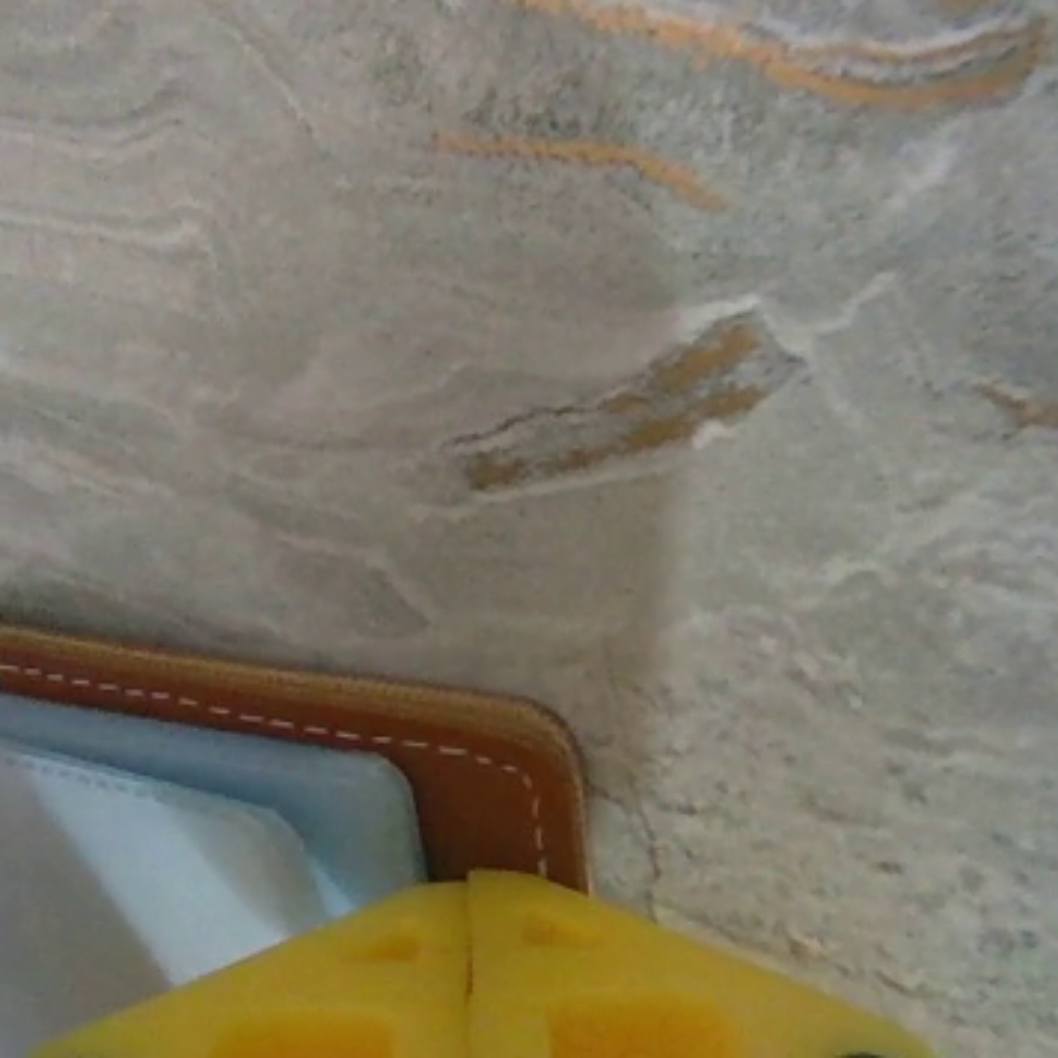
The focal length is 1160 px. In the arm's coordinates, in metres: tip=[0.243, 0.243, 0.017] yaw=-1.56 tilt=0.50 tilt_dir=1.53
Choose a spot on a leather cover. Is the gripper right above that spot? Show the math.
Leather cover: pixel (491, 762)
Where the gripper would land: (498, 897)
Gap right in the image ≈ 0.001 m
Gap up in the image ≈ 0.016 m
Image right, in the arm's axes = (cos(yaw), sin(yaw)) = (cos(-1.56), sin(-1.56)) = (0.011, -1.000)
Image up, in the arm's axes = (-sin(yaw), cos(yaw)) = (1.000, 0.011)
Move = gap right × image right + gap up × image up = 0.001 × (0.011, -1.000) + 0.016 × (1.000, 0.011) = (0.016, -0.001) m
New position = tip + move = (0.243, 0.243) + (0.016, -0.001) = (0.259, 0.242) m
Length of the move = √(0.016² + (-0.001)²) = 0.016 m
Lined up (within 0.02 m)? 0.016 < 0.02, so yes
